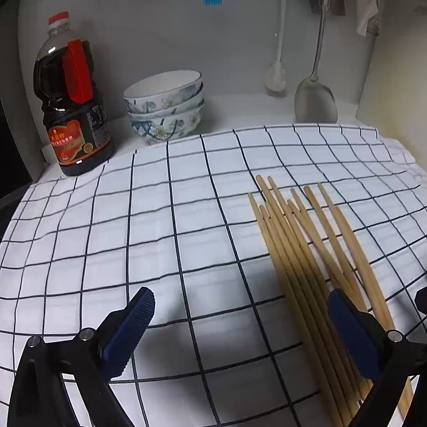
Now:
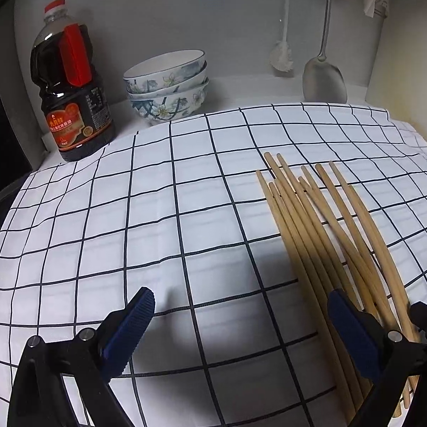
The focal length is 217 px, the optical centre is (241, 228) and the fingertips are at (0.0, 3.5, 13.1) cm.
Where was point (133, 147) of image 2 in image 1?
[132, 166]
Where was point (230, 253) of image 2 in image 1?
[223, 272]
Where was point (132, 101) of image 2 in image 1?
[132, 120]
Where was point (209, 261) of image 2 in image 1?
[205, 279]
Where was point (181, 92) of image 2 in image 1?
[178, 114]
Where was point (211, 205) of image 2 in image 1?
[206, 226]
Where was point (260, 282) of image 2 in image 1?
[250, 298]
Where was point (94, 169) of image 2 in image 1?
[95, 186]
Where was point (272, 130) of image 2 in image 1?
[264, 152]
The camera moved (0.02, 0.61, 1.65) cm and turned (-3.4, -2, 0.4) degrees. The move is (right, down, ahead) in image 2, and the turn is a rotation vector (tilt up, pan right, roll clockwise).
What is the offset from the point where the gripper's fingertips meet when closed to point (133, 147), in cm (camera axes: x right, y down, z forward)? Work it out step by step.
Match in image 1: (132, 166)
Lens distortion: too large to triangulate
Depth ≈ 22.4 cm
Right of the camera ≈ -12.9 cm
Down from the camera ≈ -9.8 cm
From the fingertips = (right, down, depth) − fingertips = (-12.9, -9.8, 22.4) − (0.0, 3.5, 13.1) = (-12.9, -13.3, 9.3) cm
Between the fingers? no
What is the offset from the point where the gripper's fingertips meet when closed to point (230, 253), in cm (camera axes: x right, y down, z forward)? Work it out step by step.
Match in image 1: (223, 272)
Lens distortion: small
Corrected for the turn = (223, 272) rotated by (3.4, 2, -0.4) degrees = (231, 259)
Shift in y = 259 − 253 = 6 px, too small to triangulate
Depth ≈ 15.4 cm
Right of the camera = (x − centre x) × depth / focal length = (230 − 241) × 15.4 / 217 = -0.8 cm
Down from the camera = (y − centre y) × depth / focal length = (253 − 228) × 15.4 / 217 = 1.8 cm
From the fingertips = (right, down, depth) − fingertips = (-0.8, 1.8, 15.4) − (0.0, 3.5, 13.1) = (-0.8, -1.7, 2.3) cm
Between the fingers? no
